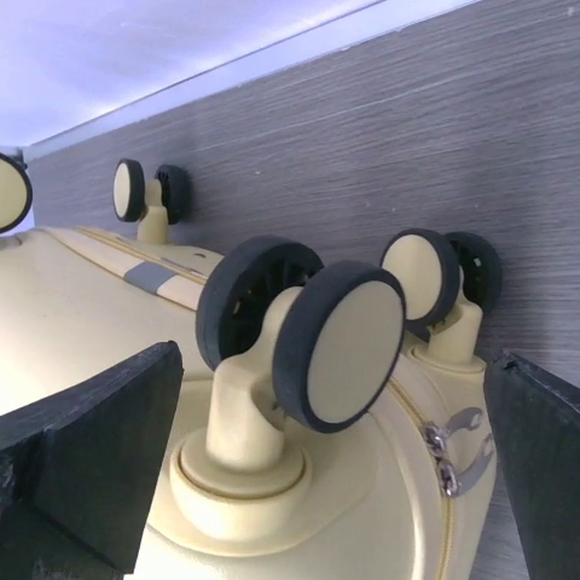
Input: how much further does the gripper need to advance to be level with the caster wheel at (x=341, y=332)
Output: Around 0.7 cm to go.
